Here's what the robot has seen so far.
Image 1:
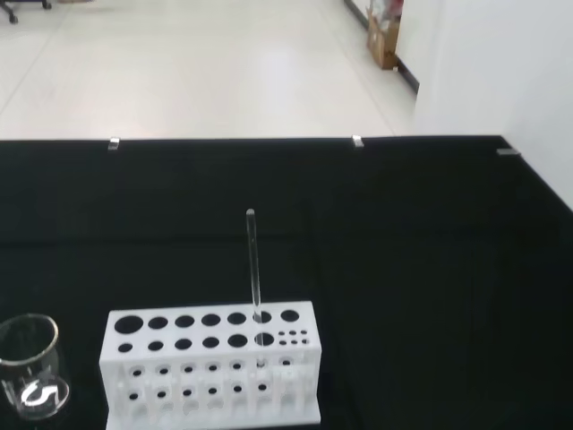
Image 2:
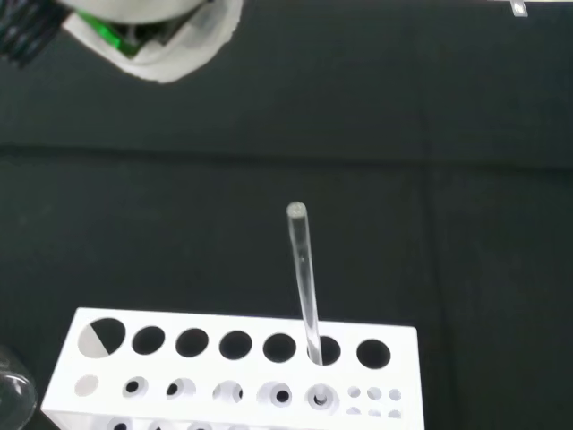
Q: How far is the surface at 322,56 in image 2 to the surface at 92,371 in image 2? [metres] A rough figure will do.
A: 0.49
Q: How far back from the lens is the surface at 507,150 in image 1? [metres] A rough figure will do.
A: 1.14
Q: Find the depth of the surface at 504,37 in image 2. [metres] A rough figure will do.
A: 0.72
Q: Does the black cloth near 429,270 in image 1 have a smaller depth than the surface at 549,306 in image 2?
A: no
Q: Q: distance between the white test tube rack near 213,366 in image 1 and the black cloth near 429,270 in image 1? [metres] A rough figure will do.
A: 0.38
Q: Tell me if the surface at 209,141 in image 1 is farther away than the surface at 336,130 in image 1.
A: no
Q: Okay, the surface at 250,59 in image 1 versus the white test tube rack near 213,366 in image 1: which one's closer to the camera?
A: white test tube rack near 213,366 in image 1
